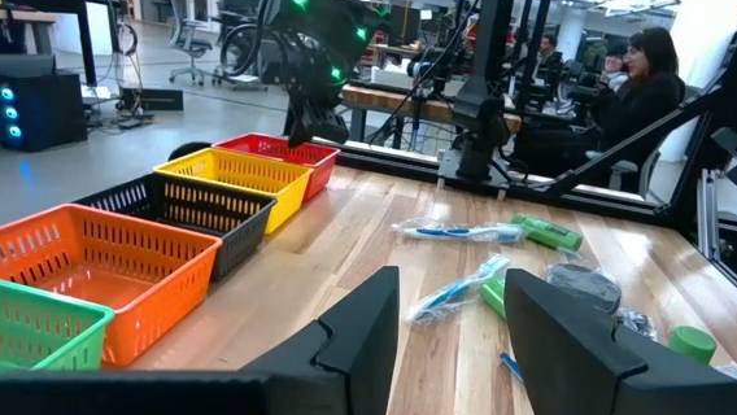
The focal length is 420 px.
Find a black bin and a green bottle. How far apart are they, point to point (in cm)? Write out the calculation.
Black bin: at (201, 208), depth ~ 46.9 cm
Green bottle: at (548, 234), depth ~ 56.8 cm
Difference in the image plane ~ 41.9 cm
Depth difference = 56.8 - 46.9 = 9.9 cm
Straight-line distance = sqrt(difference in the image plane**2 + depth difference**2) = sqrt(41.9**2 + 9.9**2) = 43.1 cm
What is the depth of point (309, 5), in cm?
46.1
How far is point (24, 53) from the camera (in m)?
3.25
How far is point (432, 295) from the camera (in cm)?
41.3
